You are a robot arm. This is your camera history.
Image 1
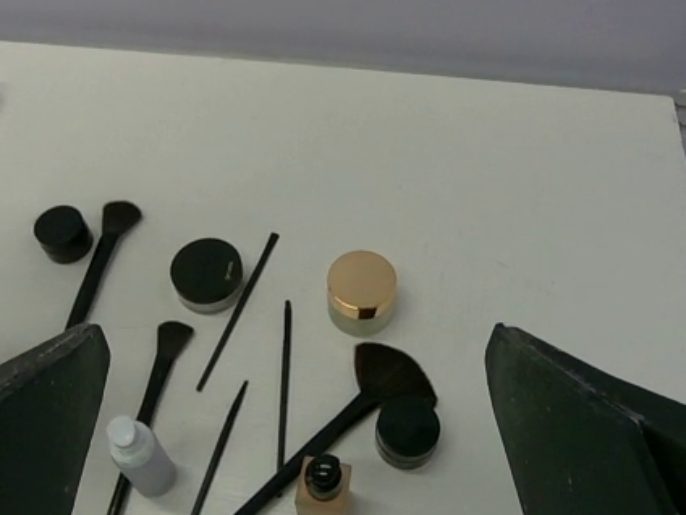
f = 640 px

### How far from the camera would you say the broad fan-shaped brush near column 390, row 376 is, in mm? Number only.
507

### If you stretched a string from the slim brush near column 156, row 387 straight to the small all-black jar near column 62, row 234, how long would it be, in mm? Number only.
167

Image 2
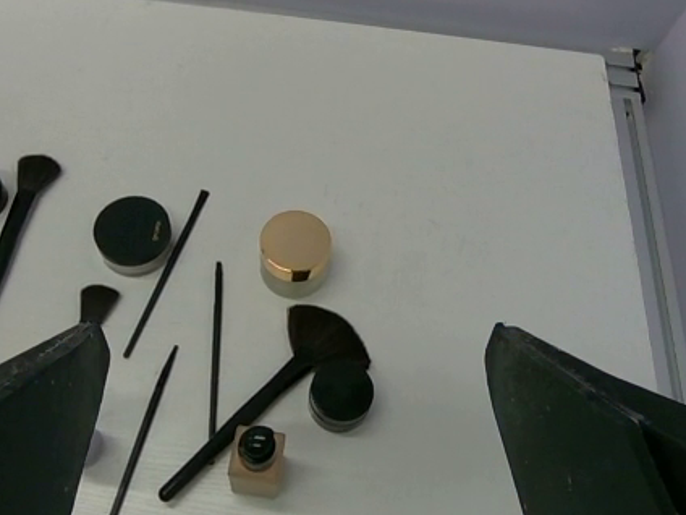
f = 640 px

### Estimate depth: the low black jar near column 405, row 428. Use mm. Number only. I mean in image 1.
458

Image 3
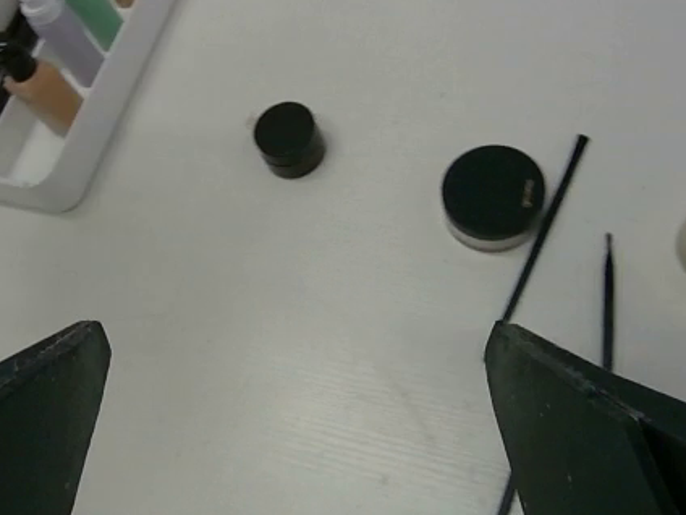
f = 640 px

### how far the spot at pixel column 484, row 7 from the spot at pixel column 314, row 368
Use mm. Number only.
294

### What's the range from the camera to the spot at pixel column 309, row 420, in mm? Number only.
381

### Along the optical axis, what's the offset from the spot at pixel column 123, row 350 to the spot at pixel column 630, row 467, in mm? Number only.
-336

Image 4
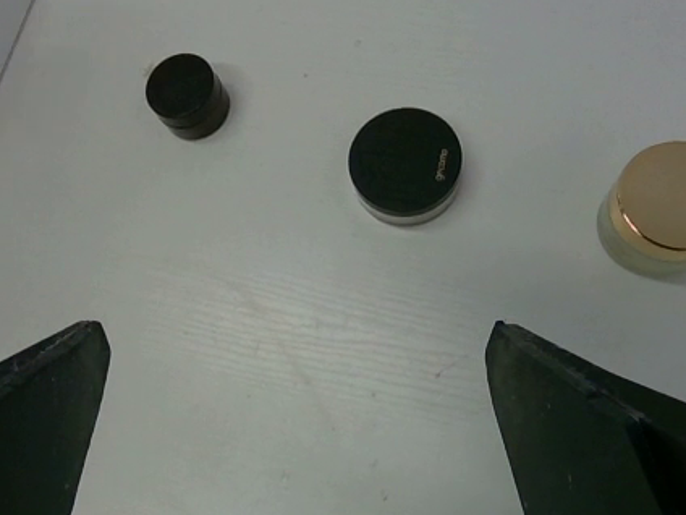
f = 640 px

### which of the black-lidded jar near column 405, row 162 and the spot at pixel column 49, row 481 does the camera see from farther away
black-lidded jar near column 405, row 162

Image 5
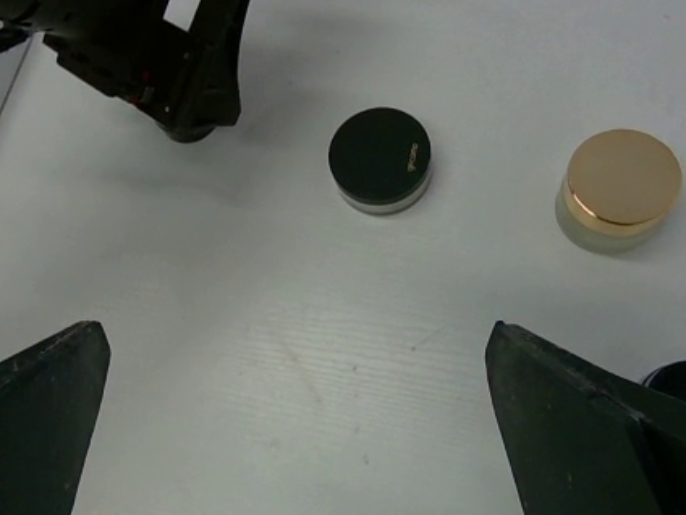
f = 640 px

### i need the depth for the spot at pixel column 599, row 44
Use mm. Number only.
412

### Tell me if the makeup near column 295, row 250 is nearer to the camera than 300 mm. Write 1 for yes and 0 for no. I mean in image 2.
0

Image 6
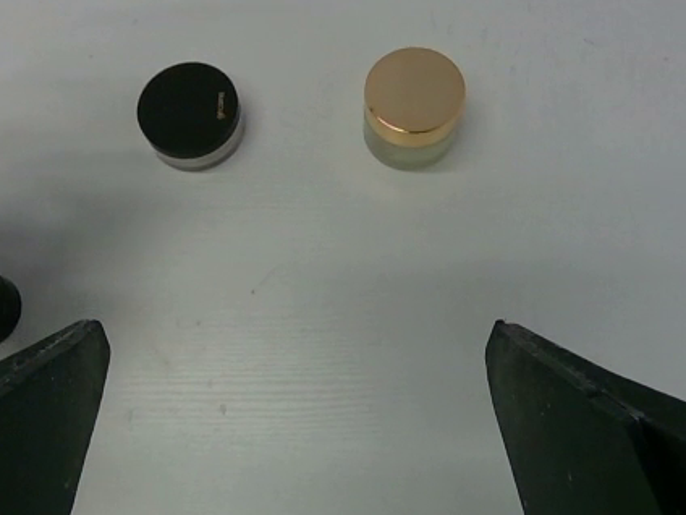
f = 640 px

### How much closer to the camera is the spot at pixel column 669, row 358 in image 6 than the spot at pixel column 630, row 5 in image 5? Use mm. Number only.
68

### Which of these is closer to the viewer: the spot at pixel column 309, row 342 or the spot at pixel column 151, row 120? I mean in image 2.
spot at pixel column 309, row 342

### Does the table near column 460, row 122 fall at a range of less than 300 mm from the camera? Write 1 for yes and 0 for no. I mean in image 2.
0

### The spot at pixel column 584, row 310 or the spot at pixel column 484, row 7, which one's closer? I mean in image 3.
spot at pixel column 584, row 310

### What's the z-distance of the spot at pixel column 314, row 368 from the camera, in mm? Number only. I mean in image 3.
393

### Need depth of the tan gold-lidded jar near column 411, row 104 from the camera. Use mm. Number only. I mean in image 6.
347

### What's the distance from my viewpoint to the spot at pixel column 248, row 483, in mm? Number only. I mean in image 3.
373

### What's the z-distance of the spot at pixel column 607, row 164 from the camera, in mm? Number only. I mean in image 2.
618

